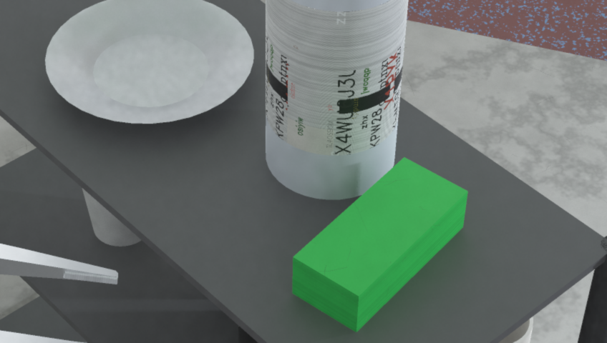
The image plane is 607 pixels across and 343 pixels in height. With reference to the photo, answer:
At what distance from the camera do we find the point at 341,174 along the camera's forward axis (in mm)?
939

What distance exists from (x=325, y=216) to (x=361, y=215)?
5.0 centimetres

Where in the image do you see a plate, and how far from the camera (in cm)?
(149, 59), 105.1 cm

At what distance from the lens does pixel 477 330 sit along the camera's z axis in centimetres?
87.5

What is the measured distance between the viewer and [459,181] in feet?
3.18

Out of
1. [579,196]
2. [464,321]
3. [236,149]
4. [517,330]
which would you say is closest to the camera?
[464,321]

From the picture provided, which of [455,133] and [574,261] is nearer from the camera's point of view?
[574,261]

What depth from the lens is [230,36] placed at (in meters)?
1.06

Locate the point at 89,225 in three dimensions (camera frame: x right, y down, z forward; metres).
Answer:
(-0.175, 0.044, 1.181)

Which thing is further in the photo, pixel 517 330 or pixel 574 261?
pixel 517 330

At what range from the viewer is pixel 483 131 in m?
1.55

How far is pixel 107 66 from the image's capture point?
1044mm

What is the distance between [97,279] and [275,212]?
0.13 m

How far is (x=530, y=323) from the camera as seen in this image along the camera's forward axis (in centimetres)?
122.6

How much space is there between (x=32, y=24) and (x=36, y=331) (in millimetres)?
357

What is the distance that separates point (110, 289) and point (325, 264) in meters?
0.31

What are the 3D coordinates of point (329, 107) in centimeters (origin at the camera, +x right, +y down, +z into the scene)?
(1.6, -4.0, 89.9)

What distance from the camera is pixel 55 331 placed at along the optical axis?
1329 mm
